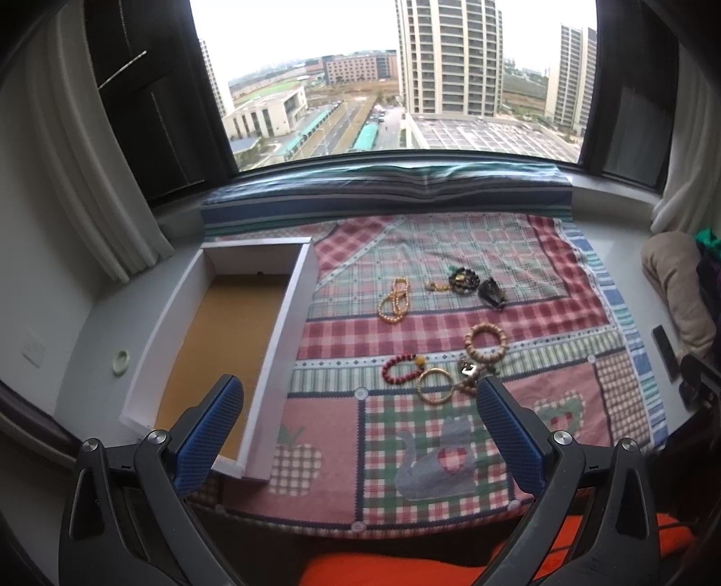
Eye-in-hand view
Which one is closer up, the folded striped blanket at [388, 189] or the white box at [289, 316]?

white box

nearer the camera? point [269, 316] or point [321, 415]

point [321, 415]

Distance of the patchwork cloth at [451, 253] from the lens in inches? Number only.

25.3

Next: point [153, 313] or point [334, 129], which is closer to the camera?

point [153, 313]

